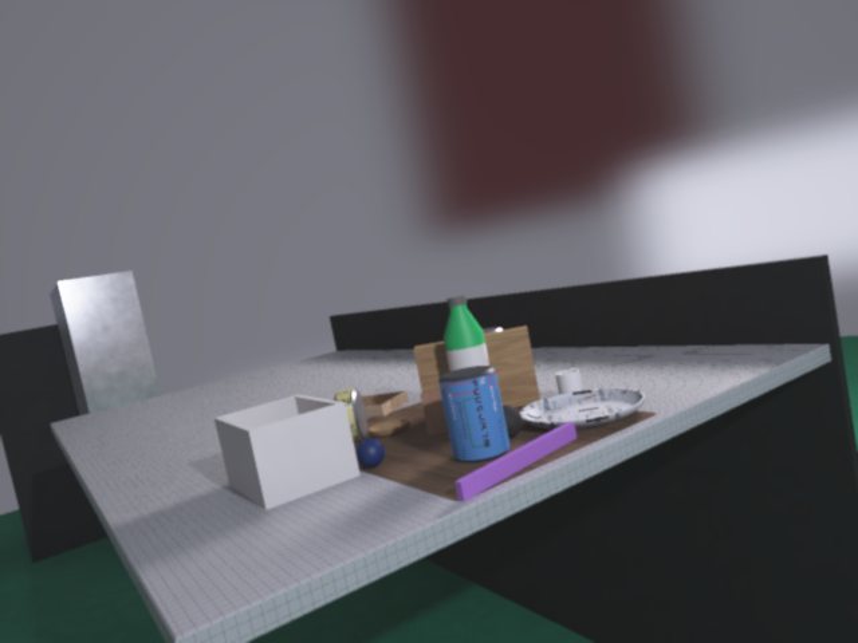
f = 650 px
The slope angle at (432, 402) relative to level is 90 degrees.
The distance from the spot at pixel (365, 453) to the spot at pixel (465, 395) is 6.5in.
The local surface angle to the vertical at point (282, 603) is 0 degrees.
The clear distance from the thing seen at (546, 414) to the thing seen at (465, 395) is 2.0in.
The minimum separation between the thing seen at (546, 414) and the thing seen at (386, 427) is 7.7in.
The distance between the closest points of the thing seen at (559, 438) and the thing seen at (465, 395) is 1.8in.
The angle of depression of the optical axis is 4 degrees.
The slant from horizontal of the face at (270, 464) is 90 degrees.
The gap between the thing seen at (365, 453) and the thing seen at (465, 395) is 3.7in.
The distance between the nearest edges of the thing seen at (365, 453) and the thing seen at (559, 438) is 7.5in.
